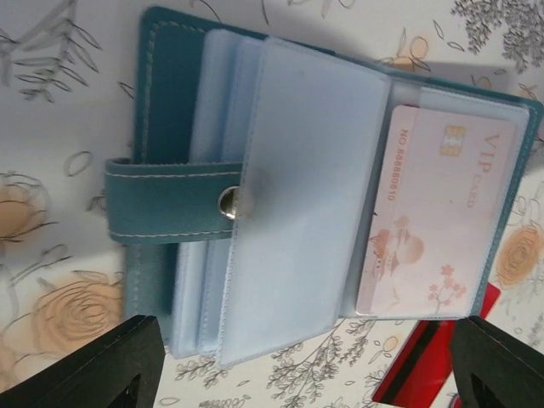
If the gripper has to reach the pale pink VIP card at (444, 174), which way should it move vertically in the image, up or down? up
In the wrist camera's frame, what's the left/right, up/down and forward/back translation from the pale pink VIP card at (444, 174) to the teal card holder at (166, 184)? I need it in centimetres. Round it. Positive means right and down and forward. -9, 1, -5
